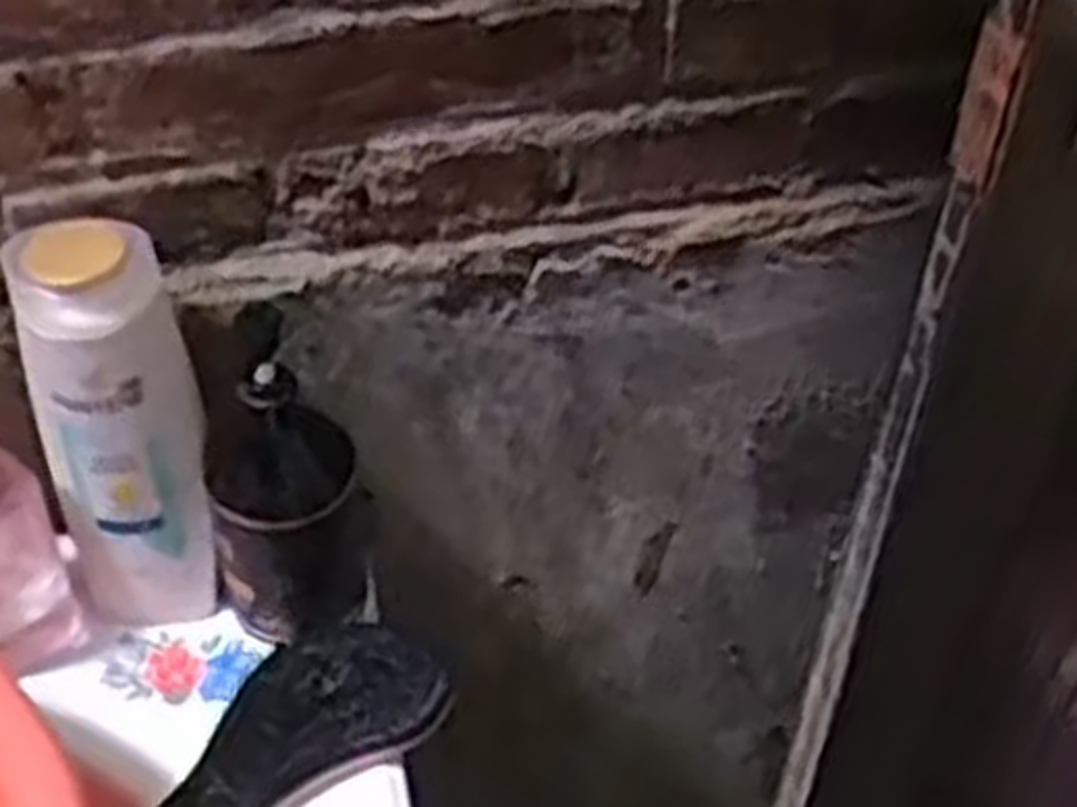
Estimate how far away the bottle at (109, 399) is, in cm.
74.5
